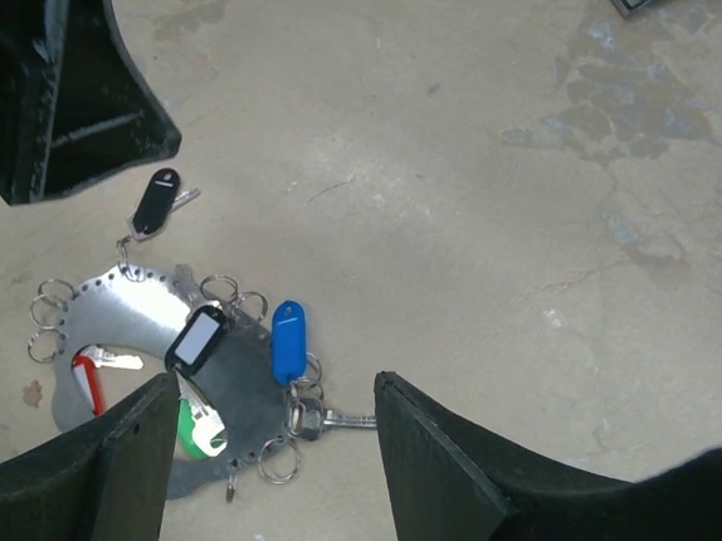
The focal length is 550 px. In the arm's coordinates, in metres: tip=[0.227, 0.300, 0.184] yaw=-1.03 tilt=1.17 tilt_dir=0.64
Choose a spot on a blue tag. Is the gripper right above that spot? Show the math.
Blue tag: pixel (287, 321)
Spot straight below the gripper: (344, 421)
Error right in the picture ~ -0.031 m
Error up in the picture ~ 0.056 m
Picture right, in the arm's axes = (cos(yaw), sin(yaw)) = (cos(-1.03), sin(-1.03)) = (0.515, -0.857)
Picture up, in the arm's axes = (-sin(yaw), cos(yaw)) = (0.857, 0.515)
Move = error right * picture right + error up * picture up = -0.031 * (0.515, -0.857) + 0.056 * (0.857, 0.515) = (0.032, 0.055) m
New position = tip + move = (0.227, 0.300) + (0.032, 0.055) = (0.259, 0.355) m
Distance to move = sqrt(0.032**2 + 0.055**2) = 0.064 m
Lined up (within 0.02 m)? 0.064 >= 0.02, so no
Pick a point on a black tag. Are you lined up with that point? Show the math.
Black tag: pixel (157, 199)
Spot straight below the gripper: (344, 421)
Error right in the picture ~ -0.120 m
Error up in the picture ~ 0.146 m
Picture right, in the arm's axes = (cos(yaw), sin(yaw)) = (cos(-1.03), sin(-1.03)) = (0.515, -0.857)
Picture up, in the arm's axes = (-sin(yaw), cos(yaw)) = (0.857, 0.515)
Move = error right * picture right + error up * picture up = -0.120 * (0.515, -0.857) + 0.146 * (0.857, 0.515) = (0.063, 0.178) m
New position = tip + move = (0.227, 0.300) + (0.063, 0.178) = (0.290, 0.478) m
Distance to move = sqrt(0.063**2 + 0.178**2) = 0.189 m
Lined up (within 0.02 m)? 0.189 >= 0.02, so no
